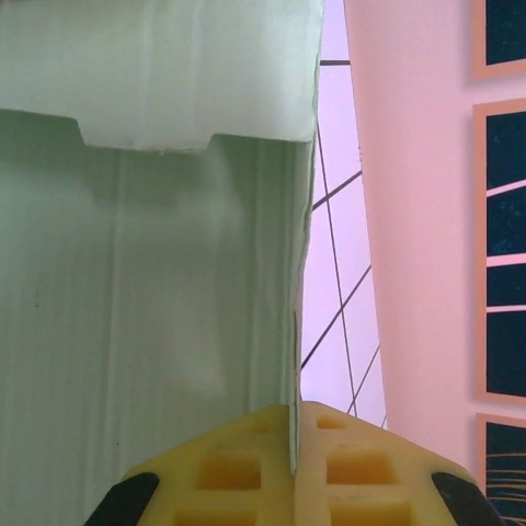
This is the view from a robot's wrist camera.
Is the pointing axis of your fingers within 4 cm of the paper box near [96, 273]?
no
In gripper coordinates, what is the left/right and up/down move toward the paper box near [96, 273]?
4.4 cm left, then 2.7 cm up
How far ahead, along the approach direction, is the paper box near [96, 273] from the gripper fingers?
1.9 cm
